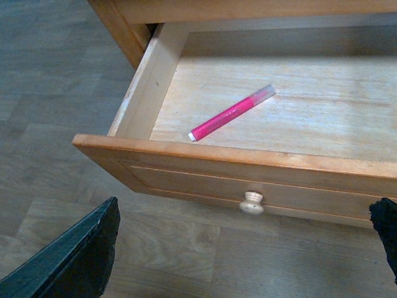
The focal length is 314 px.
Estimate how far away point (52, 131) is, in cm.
92.7
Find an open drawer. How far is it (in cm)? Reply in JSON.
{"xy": [200, 171], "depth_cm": 30.2}
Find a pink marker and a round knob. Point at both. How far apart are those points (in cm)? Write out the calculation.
Pink marker: at (231, 113), depth: about 40.7 cm
Round knob: at (252, 200), depth: about 31.3 cm
Offset across the image: about 9.6 cm
Depth offset = 40.7 - 31.3 = 9.4 cm
Total distance = sqrt(offset across the image^2 + depth offset^2) = sqrt(9.6^2 + 9.4^2) = 13.4 cm
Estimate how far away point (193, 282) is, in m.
0.613
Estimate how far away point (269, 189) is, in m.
0.302
